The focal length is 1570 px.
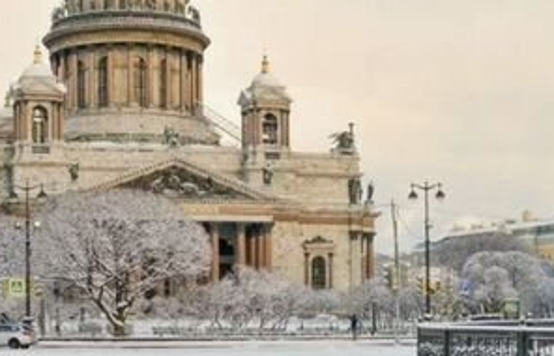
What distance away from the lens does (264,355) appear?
47.8 meters

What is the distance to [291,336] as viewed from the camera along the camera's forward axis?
232 ft

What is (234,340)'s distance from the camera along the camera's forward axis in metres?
65.8

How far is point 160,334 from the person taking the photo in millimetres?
73540

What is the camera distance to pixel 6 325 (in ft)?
199

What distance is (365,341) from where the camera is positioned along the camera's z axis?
6243 cm

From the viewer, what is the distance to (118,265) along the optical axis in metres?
76.2

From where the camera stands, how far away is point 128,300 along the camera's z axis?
7585cm

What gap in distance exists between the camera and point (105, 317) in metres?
79.9
